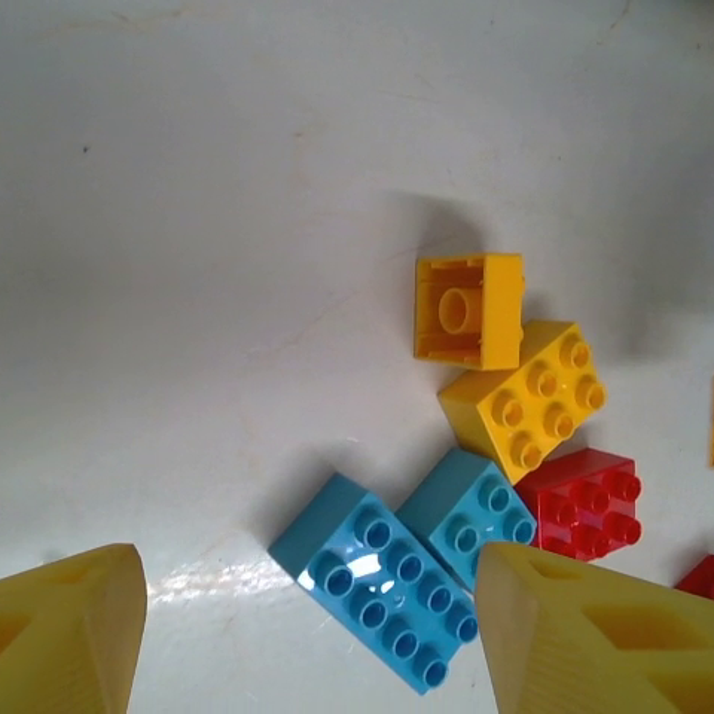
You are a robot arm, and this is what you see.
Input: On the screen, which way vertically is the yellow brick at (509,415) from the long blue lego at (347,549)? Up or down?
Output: up
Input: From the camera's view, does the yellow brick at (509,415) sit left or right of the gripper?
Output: right
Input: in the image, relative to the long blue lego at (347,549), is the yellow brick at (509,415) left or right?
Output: right
